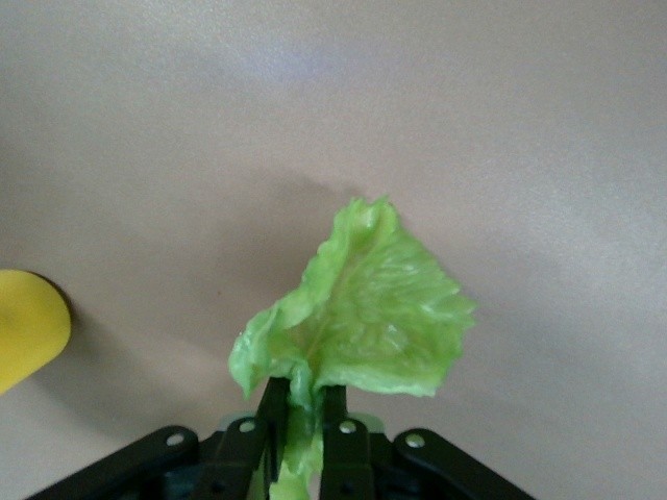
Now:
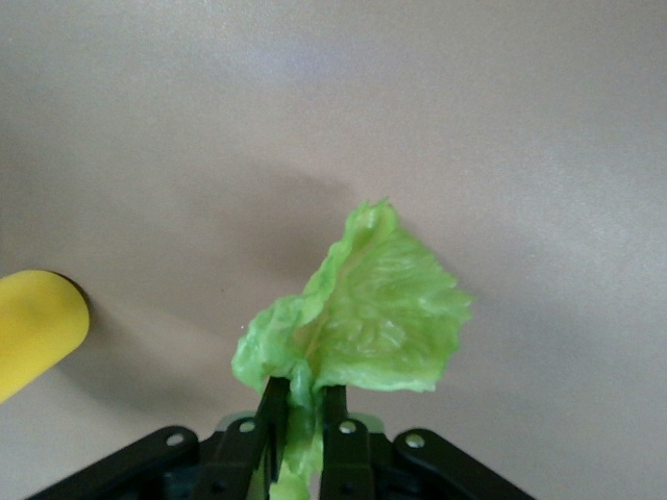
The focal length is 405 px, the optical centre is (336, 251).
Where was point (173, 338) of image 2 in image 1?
[161, 345]
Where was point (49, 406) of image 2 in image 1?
[24, 418]
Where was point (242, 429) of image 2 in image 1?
on the gripper
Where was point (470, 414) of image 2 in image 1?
[472, 426]
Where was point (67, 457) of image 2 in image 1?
[41, 474]
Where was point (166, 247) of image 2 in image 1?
[156, 248]
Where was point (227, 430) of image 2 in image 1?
on the gripper
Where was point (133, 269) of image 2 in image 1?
[120, 271]
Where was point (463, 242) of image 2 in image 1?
[468, 247]
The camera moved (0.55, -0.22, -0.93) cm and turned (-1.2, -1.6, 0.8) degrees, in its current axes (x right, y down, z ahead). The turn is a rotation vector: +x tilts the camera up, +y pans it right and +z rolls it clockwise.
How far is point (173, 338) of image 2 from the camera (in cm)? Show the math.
Same point in image 1: (161, 345)
Lens distortion: small
Without the rotation = (161, 345) rotated by (1.2, 1.6, -0.8) degrees = (176, 337)
Shift in x = 176 − 173 = 3 px, too small to triangulate
Depth ≈ 21.2 cm
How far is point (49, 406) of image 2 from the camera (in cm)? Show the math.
Same point in image 1: (24, 418)
Lens distortion: small
Without the rotation = (24, 418) rotated by (1.2, 1.6, -0.8) degrees = (46, 409)
Shift in x = 46 − 49 = -3 px, too small to triangulate
Depth ≈ 22.7 cm
